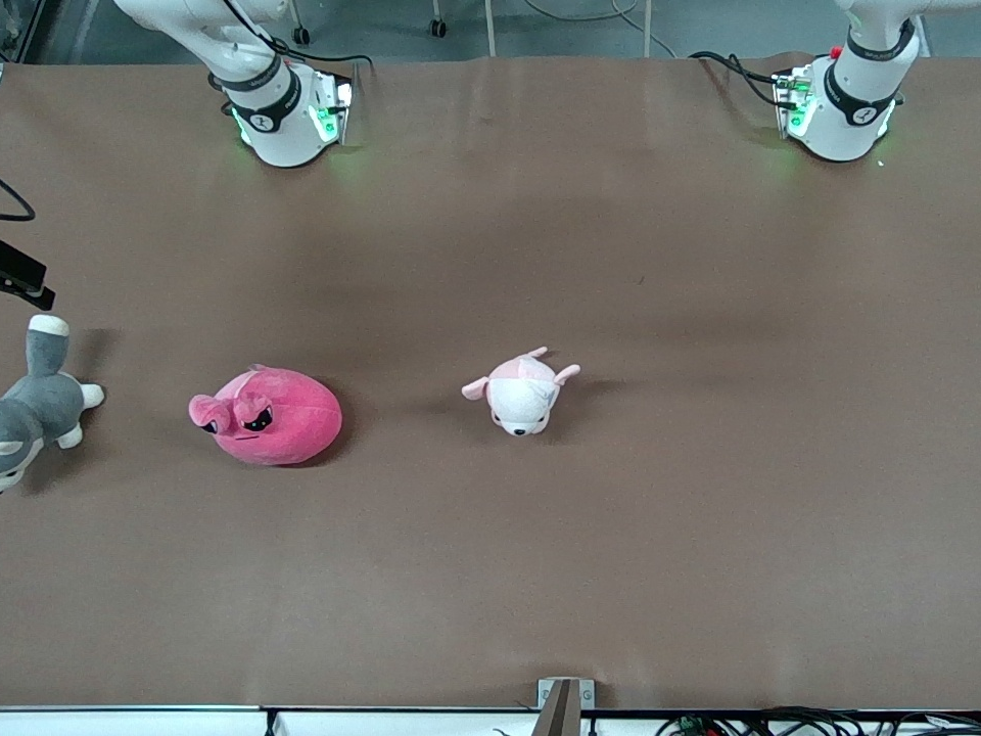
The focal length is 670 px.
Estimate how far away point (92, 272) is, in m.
1.217
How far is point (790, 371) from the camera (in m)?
1.129
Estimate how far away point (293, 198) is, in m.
1.265
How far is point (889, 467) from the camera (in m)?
1.072
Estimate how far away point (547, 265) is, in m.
1.210
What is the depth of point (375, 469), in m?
1.086
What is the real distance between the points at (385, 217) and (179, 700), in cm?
83.5
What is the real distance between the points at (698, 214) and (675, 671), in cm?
77.6
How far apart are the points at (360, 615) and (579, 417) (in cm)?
45.1
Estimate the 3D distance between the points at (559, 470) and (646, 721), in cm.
37.8
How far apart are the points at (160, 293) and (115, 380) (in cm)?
17.0
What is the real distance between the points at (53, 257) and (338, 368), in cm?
58.7
